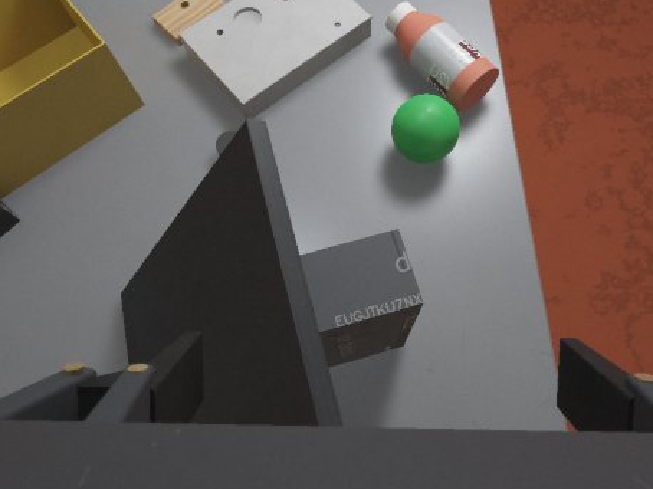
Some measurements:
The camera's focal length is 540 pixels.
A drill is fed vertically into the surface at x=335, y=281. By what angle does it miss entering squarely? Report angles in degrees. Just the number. 0
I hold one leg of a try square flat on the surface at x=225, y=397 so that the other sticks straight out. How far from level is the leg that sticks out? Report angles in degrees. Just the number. 36
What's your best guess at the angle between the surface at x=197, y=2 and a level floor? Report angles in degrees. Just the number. 1
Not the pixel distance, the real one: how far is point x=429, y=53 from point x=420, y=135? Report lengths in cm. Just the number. 8.8
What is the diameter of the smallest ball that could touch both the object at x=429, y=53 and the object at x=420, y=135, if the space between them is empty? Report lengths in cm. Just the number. 1.2
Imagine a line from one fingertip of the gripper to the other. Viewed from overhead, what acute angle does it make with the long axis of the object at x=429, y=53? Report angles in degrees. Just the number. 51
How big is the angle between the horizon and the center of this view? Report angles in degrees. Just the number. 70
